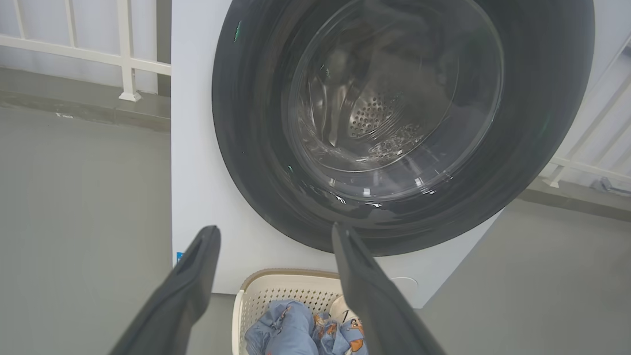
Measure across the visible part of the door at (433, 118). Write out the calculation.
Physical size ≈ 47.1 cm
Edges: (212, 118), (574, 118)
Size in pixels = 574 - 212 = 362 px
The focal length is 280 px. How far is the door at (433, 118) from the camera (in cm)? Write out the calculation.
Distance from the camera = focal length × physical size / size in pixels = 280 × 47.1 / 362 = 36.4 cm
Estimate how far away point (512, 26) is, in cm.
32.6
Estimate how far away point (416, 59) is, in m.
0.39
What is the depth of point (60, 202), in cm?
70.3
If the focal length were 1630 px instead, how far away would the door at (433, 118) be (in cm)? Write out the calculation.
Distance from the camera = focal length × physical size / size in pixels = 1630 × 47.1 / 362 = 212.1 cm
